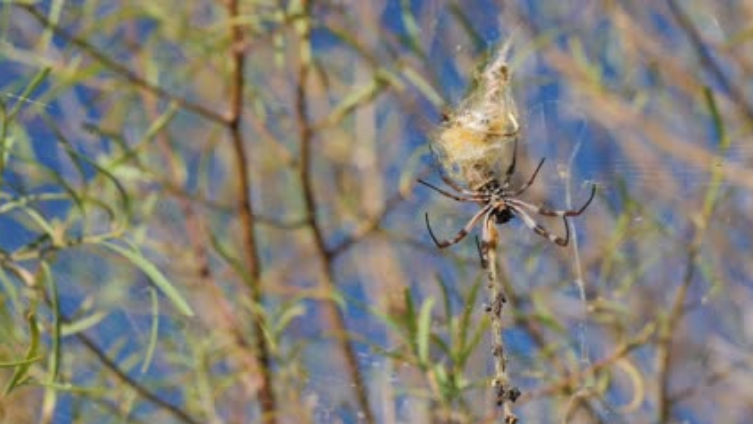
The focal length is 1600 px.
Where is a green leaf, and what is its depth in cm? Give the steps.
Location: (154, 278)
Edge pixels: (102, 242), (194, 313)
Apparent size = sqrt((194 - 102)**2 + (313 - 242)**2) = 116 px
Actual size ~ 4.1 cm
Depth = focal length * actual size / apparent size = 1600 * 4.1 / 116 = 56.6 cm
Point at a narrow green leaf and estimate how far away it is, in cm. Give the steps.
Location: (56, 321)
Edge pixels: (45, 262), (56, 380)
Apparent size = sqrt((56 - 45)**2 + (380 - 262)**2) = 119 px
Actual size ~ 4.0 cm
Depth = focal length * actual size / apparent size = 1600 * 4.0 / 119 = 53.8 cm
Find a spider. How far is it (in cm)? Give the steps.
Location: (501, 210)
Edge pixels: (426, 213), (583, 210)
Apparent size = sqrt((583 - 426)**2 + (213 - 210)**2) = 157 px
Actual size ~ 5.8 cm
Depth = focal length * actual size / apparent size = 1600 * 5.8 / 157 = 59.1 cm
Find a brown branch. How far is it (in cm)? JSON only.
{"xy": [163, 403], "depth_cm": 71.1}
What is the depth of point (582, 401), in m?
0.725
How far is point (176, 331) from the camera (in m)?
0.772
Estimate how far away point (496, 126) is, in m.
0.580
